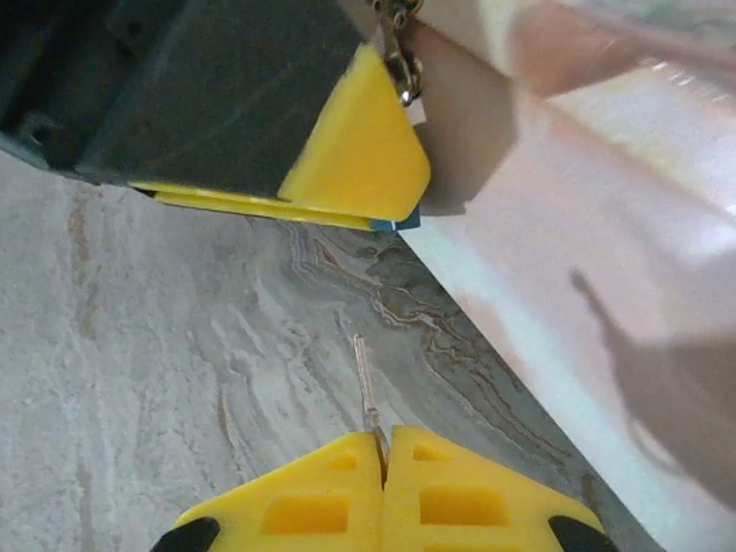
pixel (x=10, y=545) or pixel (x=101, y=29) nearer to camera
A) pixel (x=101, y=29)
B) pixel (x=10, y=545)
A
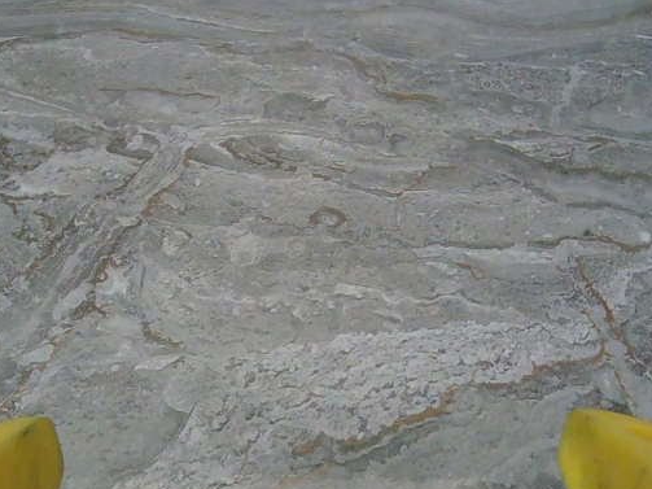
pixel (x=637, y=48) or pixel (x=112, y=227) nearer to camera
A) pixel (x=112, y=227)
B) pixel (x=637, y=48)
A
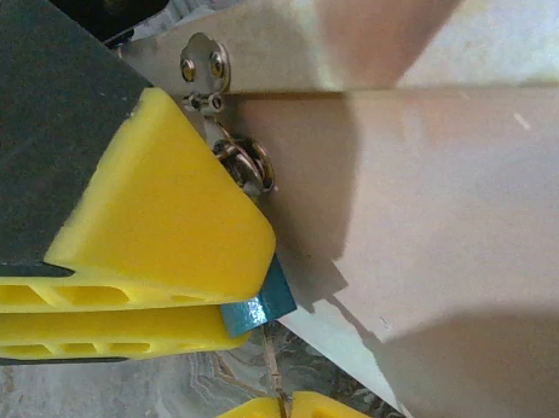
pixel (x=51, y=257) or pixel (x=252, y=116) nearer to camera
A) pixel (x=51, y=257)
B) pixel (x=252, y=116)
A
